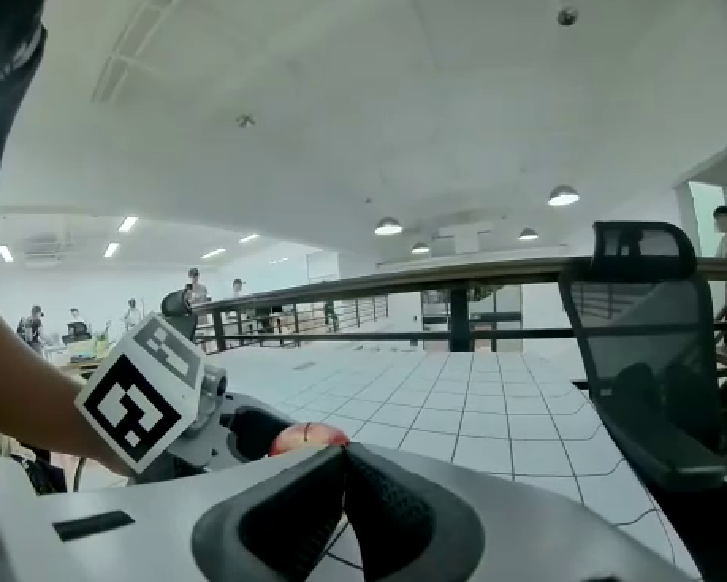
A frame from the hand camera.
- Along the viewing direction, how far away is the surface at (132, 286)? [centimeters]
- 437 centimetres
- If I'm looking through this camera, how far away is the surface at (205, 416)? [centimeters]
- 14 centimetres
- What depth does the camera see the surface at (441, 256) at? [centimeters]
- 665 centimetres
